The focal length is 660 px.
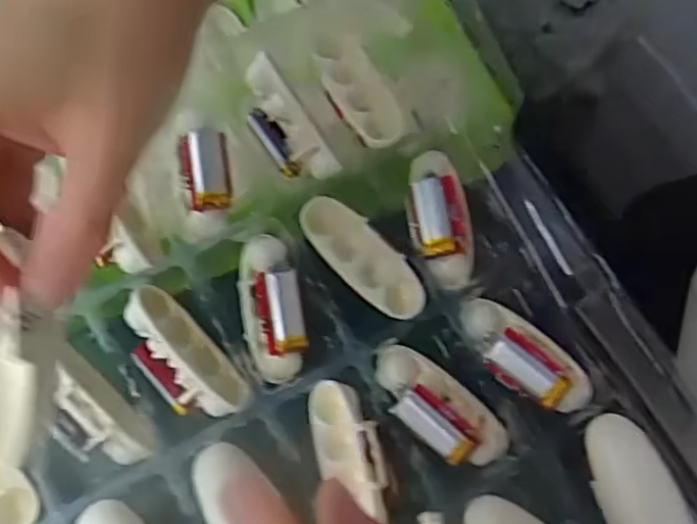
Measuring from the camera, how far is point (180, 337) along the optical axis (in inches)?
10.93

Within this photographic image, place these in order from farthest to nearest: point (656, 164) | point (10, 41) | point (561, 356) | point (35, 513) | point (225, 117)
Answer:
1. point (656, 164)
2. point (225, 117)
3. point (561, 356)
4. point (35, 513)
5. point (10, 41)

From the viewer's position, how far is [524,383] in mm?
275

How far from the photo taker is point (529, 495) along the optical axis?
0.267 m

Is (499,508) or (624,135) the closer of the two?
(499,508)

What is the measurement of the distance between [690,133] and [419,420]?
2.599 ft

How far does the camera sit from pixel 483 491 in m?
0.264

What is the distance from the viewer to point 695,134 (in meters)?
0.872

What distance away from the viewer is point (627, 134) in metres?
0.995

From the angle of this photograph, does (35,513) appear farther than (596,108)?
No

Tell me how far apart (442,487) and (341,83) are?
17.9cm

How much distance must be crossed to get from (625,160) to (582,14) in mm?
241

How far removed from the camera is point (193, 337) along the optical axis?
28.3 centimetres

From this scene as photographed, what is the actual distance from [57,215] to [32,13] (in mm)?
51

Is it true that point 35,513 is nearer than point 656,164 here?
Yes

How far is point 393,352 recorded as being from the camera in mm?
287

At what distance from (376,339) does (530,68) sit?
0.898 meters

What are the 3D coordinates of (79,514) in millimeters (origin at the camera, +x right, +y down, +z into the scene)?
(-103, 96, 255)

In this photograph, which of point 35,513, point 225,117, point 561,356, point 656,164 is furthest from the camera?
point 656,164

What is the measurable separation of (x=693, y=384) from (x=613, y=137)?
692mm

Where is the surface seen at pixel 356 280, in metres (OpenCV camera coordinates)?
(0.004, 0.008, 0.284)

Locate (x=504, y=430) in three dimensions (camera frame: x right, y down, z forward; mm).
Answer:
(67, 72, 283)

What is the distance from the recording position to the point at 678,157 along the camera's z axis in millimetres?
952
